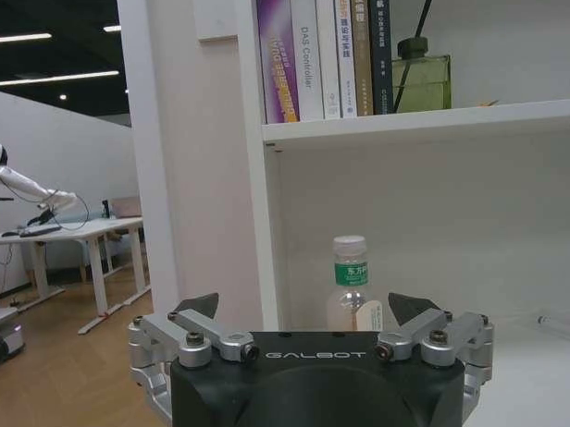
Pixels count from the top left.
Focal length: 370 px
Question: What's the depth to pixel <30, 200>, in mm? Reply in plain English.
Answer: The distance between the lens and pixel <30, 200> is 2595 mm.

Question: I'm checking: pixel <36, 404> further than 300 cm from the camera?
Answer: no

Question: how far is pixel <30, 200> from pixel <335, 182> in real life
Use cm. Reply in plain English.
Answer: In the real scene, pixel <335, 182> and pixel <30, 200> are separated by 273.1 cm, point to point.

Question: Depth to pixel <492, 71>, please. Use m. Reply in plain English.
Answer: The depth of pixel <492, 71> is 0.618 m.

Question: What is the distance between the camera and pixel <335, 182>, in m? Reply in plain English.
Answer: Pixel <335, 182> has a depth from the camera of 0.653 m.

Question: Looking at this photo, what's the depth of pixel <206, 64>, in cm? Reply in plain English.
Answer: The distance between the lens and pixel <206, 64> is 65.1 cm.

